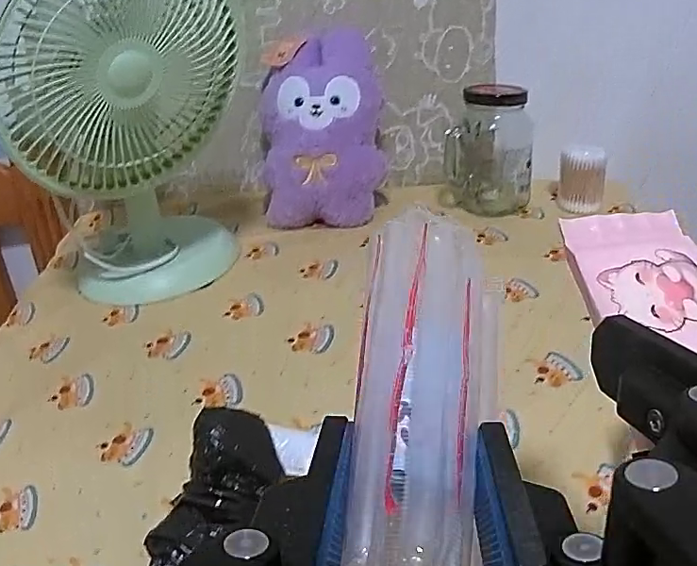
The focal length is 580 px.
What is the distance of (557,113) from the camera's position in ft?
2.320

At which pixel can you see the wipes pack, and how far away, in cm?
(656, 285), 13.5 cm

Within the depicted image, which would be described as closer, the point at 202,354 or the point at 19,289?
the point at 202,354

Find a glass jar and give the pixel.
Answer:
[496,148]

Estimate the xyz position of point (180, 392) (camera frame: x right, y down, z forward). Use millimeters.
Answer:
(-120, 78, 398)

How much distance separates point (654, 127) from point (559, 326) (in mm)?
464

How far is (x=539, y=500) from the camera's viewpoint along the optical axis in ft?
0.272

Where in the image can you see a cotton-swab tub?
[583,174]

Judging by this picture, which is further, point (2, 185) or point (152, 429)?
point (2, 185)

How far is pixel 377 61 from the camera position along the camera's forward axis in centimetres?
67.0

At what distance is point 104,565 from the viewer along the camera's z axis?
0.266 meters

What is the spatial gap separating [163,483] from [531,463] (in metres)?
0.217

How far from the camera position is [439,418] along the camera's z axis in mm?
108

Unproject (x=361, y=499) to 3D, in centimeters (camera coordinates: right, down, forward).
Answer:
(0.2, 3.9, 10.0)

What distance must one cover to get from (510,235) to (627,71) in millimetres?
324

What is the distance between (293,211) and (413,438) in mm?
542

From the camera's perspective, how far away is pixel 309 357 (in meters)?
0.424

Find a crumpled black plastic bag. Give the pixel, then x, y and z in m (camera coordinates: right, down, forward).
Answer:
[213,484], at (-0.070, 0.102, 0.279)

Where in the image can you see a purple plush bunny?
(322, 139)

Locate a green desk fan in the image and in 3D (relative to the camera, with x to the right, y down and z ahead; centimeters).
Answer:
(119, 115), at (-17.4, -12.4, 40.1)

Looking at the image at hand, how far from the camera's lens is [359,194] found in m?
0.625

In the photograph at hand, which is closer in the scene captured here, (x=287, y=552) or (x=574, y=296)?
(x=287, y=552)

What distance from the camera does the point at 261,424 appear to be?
29.5 centimetres
